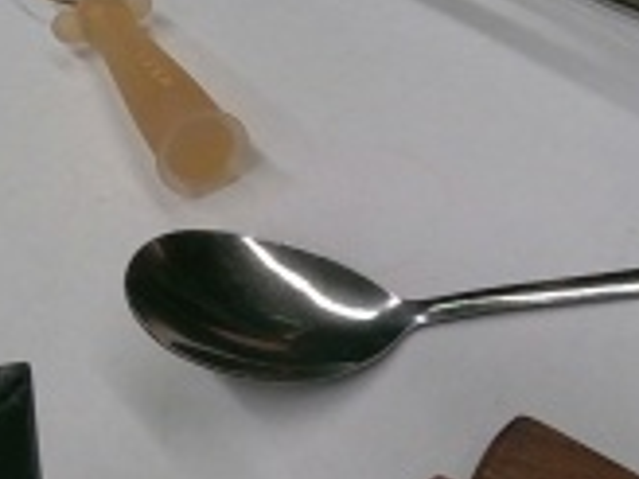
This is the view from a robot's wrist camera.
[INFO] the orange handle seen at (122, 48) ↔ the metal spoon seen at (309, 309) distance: 0.10 m.
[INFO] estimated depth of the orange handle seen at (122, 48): 0.22 m.
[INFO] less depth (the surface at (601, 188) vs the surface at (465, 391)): The surface at (465, 391).
